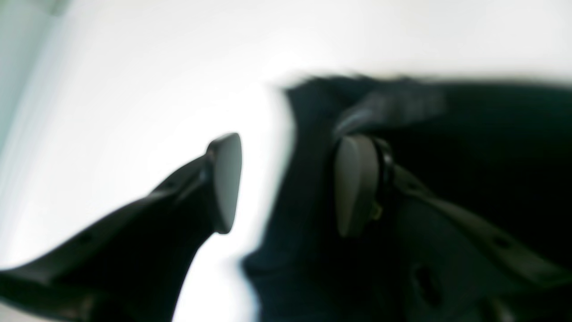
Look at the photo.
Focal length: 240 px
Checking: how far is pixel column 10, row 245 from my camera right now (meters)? About 0.346 m
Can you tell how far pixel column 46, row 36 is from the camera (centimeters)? About 38.9 cm
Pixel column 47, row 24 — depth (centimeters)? About 38.7 cm
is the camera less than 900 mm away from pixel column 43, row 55 Yes
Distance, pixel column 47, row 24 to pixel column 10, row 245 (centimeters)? About 35.1 cm
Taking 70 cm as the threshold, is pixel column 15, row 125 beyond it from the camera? No
